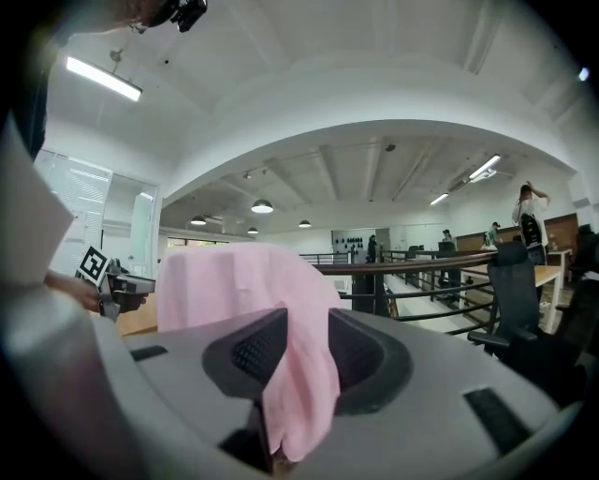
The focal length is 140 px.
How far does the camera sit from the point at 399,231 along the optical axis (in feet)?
18.287

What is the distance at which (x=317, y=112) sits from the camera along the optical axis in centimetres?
114.4

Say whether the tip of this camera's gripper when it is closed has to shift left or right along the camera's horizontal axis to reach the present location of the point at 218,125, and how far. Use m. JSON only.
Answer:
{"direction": "left", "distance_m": 1.405}

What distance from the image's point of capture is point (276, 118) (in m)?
1.311

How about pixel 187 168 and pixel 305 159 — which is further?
pixel 305 159

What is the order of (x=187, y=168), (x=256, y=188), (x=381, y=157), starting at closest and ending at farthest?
(x=187, y=168) → (x=381, y=157) → (x=256, y=188)

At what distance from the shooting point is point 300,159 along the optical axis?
12.703 ft

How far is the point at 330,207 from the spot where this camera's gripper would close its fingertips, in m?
7.018

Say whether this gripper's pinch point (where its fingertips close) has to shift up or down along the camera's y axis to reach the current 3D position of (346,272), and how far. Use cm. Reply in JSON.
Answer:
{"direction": "down", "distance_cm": 19.2}

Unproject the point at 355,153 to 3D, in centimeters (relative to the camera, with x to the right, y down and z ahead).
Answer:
(142.8, -241.9, 350.8)

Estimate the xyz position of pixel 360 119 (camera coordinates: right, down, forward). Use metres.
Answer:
(0.501, -1.066, 0.989)

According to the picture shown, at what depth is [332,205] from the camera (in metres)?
6.786

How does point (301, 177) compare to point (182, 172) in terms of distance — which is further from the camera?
point (301, 177)

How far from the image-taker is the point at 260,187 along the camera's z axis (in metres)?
5.206

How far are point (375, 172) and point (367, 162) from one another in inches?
22.70

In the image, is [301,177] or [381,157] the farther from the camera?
[301,177]

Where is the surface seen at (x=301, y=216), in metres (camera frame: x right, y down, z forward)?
(-0.138, -1.160, 7.088)

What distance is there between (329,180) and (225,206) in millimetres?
4816

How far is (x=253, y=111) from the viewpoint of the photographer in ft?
4.856

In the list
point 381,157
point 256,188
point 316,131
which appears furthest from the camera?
point 256,188

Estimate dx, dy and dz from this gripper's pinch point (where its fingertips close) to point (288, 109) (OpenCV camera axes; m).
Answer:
(-0.175, -1.538, 1.169)

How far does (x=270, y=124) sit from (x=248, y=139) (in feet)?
1.047

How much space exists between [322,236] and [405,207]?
418.9 cm

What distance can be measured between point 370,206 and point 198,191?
24.495 feet

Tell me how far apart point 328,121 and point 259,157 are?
0.847 metres

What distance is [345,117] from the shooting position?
3.411 ft

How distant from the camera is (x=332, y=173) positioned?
181.52 inches
